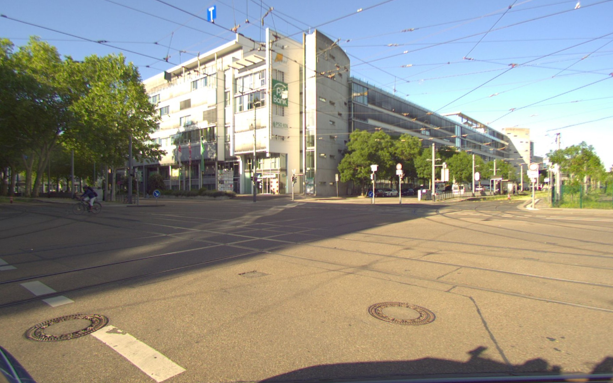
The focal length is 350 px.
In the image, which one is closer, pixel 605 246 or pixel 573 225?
pixel 605 246

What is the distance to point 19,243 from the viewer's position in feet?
30.0

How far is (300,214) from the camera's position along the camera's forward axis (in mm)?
19313

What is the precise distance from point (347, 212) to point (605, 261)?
1411 cm

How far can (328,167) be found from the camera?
188ft

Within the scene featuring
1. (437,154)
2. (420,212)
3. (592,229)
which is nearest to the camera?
(592,229)

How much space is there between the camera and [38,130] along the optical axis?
148ft

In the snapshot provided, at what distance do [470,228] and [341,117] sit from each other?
51.3 meters

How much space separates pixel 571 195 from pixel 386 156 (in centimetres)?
2726

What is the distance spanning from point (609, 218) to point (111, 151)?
38794 millimetres

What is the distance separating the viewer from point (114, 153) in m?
34.9

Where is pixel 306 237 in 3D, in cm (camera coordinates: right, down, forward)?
(-1, 134, 1056)

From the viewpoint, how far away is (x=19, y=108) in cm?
4058

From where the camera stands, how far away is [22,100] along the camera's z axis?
40.4m

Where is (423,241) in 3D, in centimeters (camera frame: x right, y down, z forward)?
(316, 131, 973)

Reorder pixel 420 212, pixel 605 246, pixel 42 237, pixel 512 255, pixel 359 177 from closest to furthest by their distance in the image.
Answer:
pixel 512 255 < pixel 605 246 < pixel 42 237 < pixel 420 212 < pixel 359 177

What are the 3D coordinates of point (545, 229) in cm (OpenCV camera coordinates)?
(818, 126, 1255)

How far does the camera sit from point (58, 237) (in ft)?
33.6

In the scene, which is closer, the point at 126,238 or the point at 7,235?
the point at 126,238

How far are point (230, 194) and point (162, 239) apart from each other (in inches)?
1609

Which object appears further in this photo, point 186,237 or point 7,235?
point 7,235

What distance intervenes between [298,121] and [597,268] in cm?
5413

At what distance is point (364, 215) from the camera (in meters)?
18.7
